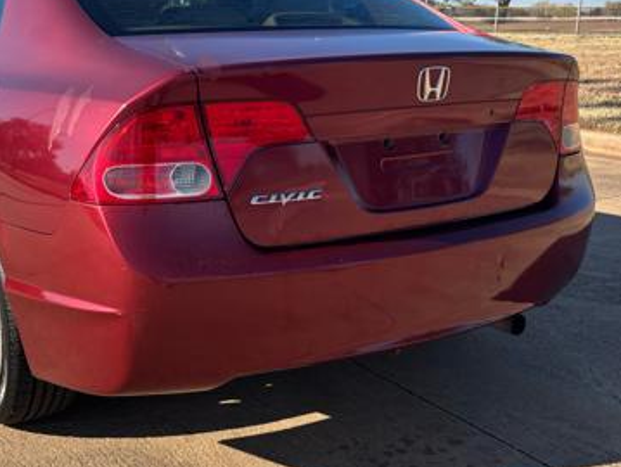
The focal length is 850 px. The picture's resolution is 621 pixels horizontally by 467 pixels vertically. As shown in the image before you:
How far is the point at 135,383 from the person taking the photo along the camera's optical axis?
2.15 m

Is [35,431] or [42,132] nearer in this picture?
[42,132]

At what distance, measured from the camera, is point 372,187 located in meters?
2.28

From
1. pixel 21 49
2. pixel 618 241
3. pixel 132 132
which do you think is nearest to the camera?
pixel 132 132

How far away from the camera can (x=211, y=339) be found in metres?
2.10

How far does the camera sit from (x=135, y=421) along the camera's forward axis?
285cm

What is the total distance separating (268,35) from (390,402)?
1374mm

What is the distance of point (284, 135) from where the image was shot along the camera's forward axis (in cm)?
211

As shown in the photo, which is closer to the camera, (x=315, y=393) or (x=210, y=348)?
(x=210, y=348)

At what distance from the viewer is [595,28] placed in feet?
90.8

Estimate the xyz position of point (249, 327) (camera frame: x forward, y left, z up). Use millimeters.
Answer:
(2116, 151, -234)

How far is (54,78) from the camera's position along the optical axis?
2247 millimetres

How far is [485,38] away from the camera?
2.90 m

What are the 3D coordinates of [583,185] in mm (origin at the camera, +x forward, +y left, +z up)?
(2918, -890, 156)

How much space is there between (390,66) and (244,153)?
1.57 ft

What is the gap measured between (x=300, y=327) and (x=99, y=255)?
0.54 metres

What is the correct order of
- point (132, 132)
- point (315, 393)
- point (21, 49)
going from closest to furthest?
point (132, 132)
point (21, 49)
point (315, 393)

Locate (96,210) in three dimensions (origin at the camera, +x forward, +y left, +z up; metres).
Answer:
(2.01, 0.51, 0.06)

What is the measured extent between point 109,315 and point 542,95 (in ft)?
4.84

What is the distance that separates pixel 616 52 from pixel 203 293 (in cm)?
1902

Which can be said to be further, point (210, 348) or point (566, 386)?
point (566, 386)

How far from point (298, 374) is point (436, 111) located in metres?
1.28

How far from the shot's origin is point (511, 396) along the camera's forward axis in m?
3.15
